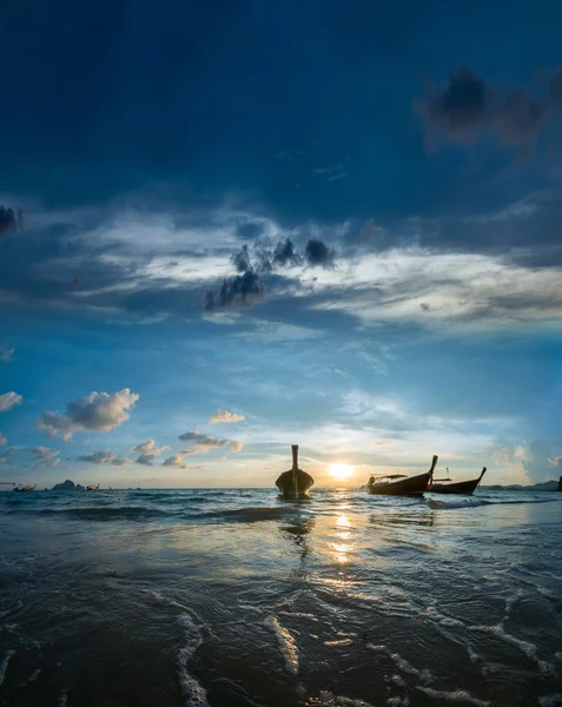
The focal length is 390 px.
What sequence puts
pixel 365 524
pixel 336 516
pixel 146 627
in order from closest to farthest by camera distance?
pixel 146 627 < pixel 365 524 < pixel 336 516

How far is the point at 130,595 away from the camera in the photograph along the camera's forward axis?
649 centimetres

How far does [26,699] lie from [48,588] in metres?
4.15

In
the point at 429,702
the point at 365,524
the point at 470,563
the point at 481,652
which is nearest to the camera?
the point at 429,702

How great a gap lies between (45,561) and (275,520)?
11.4m

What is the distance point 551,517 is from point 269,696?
22257mm

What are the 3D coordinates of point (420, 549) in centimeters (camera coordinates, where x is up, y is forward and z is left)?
(-526, 1043, -373)

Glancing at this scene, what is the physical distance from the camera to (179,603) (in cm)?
601

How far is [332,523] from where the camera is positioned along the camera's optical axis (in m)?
16.9

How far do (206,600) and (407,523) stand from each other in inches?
531

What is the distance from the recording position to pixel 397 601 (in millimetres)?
6035

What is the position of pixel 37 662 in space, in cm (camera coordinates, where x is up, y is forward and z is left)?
(-334, 420, 263)

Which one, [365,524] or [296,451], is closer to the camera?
[365,524]

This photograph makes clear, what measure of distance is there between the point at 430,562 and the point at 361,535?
4.67 metres

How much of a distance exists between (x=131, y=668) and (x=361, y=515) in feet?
62.5

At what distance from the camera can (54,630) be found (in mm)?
5059

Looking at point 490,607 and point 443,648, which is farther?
point 490,607

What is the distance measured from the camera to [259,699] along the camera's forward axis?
3.41 m

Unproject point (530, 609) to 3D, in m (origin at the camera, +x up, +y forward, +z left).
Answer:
(-3.74, 5.67, -3.64)

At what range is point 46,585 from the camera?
7230 millimetres

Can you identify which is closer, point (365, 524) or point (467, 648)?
point (467, 648)

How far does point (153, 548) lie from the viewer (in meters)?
10.9

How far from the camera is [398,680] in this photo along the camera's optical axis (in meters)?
3.72
